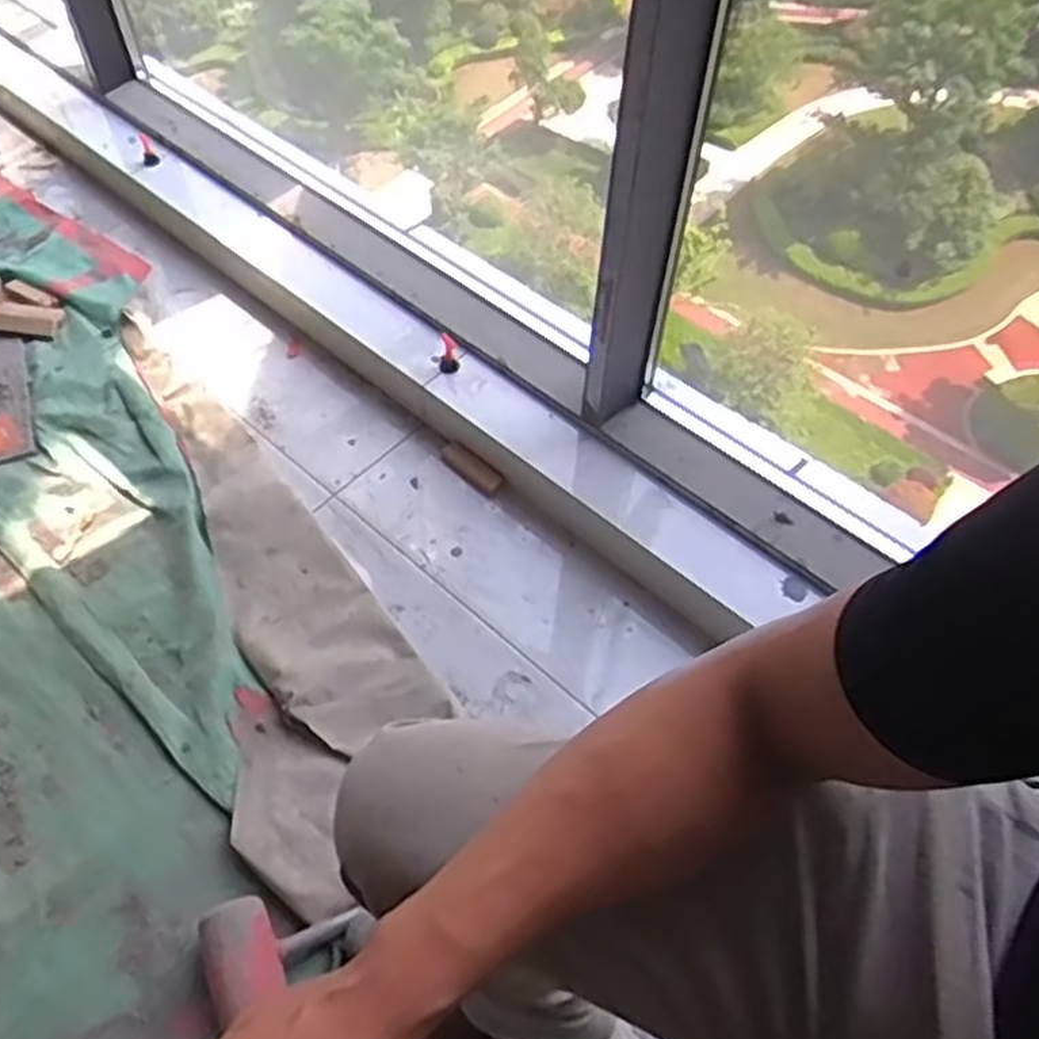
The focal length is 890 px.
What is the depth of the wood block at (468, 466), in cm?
136.6
